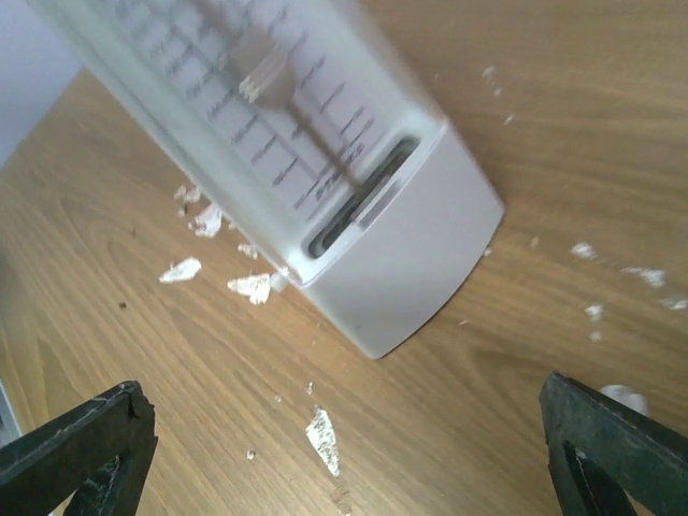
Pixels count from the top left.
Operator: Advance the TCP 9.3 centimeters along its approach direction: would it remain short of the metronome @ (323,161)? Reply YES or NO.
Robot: NO
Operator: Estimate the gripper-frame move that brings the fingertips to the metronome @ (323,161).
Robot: 0.8 centimeters to the left / 3.9 centimeters up / 6.9 centimeters forward
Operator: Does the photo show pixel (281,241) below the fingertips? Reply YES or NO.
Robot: NO
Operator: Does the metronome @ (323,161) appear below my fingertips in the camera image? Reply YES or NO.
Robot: NO
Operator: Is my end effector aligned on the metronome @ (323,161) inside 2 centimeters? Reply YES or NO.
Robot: NO
